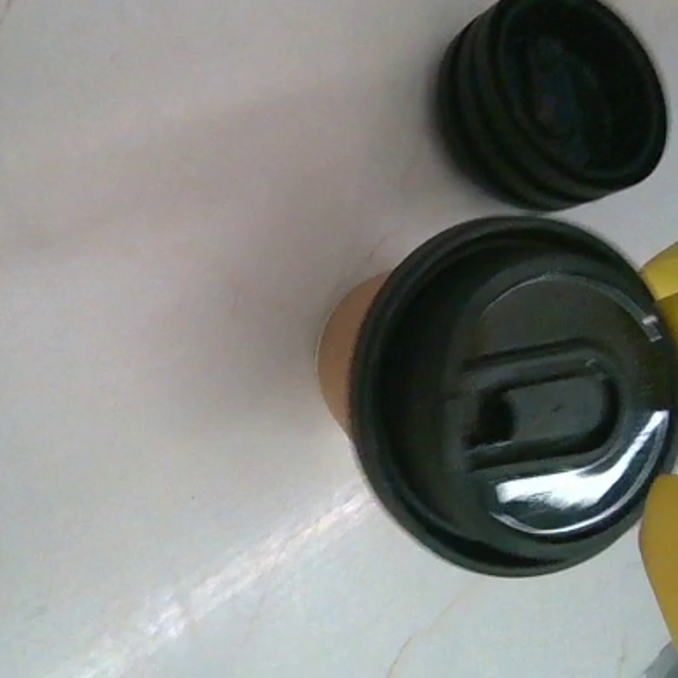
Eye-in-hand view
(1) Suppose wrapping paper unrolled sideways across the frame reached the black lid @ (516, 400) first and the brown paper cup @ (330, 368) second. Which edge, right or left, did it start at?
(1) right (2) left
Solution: (1) right
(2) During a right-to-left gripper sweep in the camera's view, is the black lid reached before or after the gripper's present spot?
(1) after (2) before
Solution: (2) before
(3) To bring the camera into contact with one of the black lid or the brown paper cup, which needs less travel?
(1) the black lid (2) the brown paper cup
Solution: (1) the black lid
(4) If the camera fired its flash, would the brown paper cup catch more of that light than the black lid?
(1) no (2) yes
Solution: (1) no
